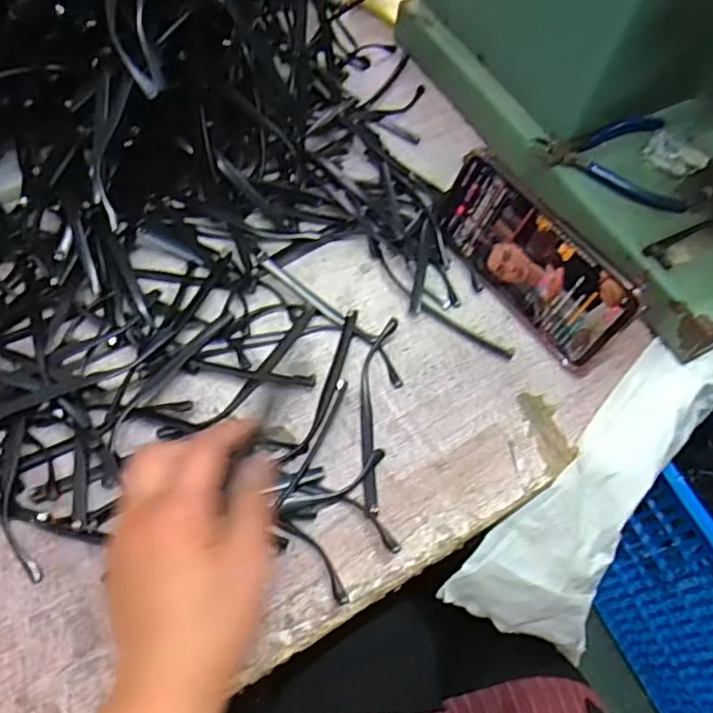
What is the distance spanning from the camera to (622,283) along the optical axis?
0.401 meters

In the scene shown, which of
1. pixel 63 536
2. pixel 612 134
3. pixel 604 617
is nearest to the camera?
pixel 63 536

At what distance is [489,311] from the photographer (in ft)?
1.547

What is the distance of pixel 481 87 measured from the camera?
0.540 metres

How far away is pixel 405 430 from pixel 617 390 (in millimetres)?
160

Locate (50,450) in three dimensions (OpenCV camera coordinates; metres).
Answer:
(-0.189, 0.058, 0.384)

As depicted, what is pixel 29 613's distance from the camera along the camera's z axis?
34.4cm

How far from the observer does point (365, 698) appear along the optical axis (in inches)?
17.53

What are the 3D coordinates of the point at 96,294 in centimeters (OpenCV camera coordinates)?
(-18.4, -4.4, 43.8)

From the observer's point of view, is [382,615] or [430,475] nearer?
[430,475]

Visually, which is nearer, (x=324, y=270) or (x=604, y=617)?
(x=324, y=270)

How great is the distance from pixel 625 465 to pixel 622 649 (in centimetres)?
80.6

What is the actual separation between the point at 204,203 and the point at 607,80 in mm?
314

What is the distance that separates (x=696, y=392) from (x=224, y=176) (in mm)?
389

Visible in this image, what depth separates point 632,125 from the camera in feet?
1.709

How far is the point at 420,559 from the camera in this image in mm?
377

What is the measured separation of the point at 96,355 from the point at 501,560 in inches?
12.09

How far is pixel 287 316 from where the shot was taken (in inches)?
17.81

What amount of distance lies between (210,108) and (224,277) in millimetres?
142

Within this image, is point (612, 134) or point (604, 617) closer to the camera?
point (612, 134)

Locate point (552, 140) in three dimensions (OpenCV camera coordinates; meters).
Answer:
(0.161, -0.176, 0.508)

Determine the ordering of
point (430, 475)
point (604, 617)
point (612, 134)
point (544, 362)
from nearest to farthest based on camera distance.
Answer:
point (430, 475) < point (544, 362) < point (612, 134) < point (604, 617)

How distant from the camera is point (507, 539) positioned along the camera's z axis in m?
0.418
